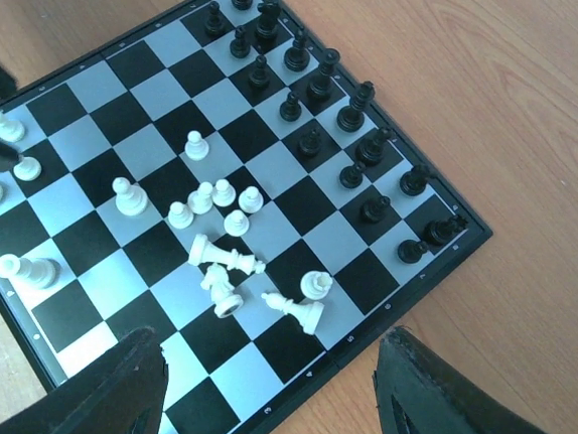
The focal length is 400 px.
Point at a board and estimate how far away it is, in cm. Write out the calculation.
Location: (112, 116)
Endpoints: (28, 355), (348, 73)
Apparent size = sqrt((348 - 28)^2 + (355 - 73)^2) = 427 px
Actual size: about 28.3 cm
Depth = focal length * actual size / apparent size = 400 * 28.3 / 427 = 26.5 cm
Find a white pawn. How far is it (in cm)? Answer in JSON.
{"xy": [11, 131], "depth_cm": 25.7}
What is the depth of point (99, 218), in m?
0.25
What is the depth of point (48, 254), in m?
0.24
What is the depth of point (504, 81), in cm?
32.5
